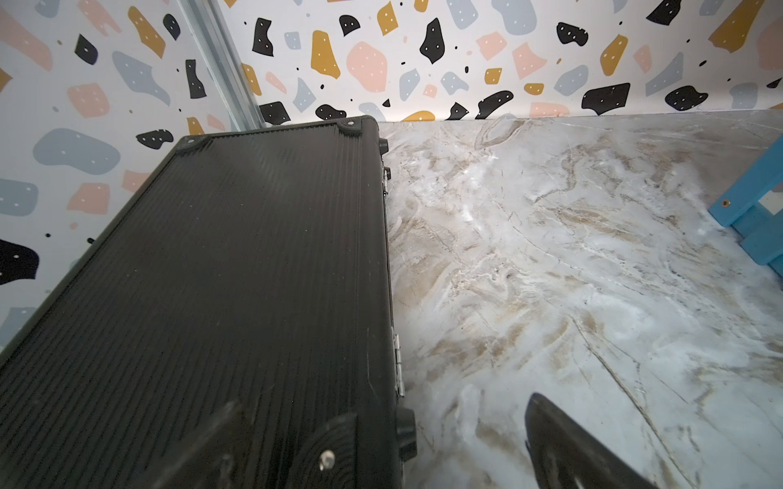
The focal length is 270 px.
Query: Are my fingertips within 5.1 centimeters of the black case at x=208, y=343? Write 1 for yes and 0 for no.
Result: 0
